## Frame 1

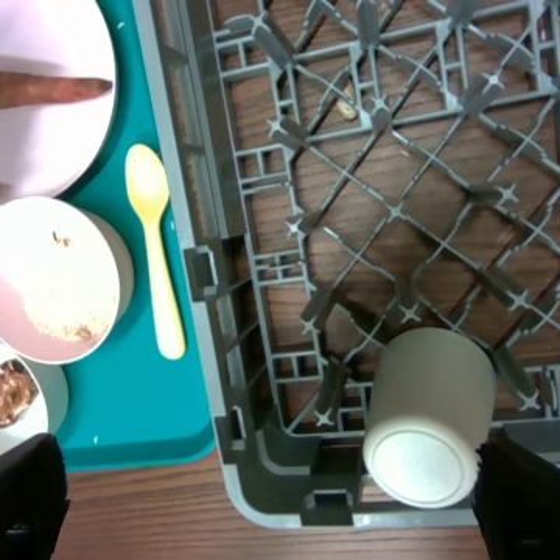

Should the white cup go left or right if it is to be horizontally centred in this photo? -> left
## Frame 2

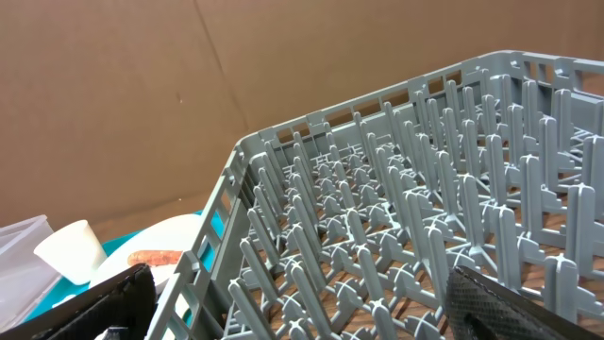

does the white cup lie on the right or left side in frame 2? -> left
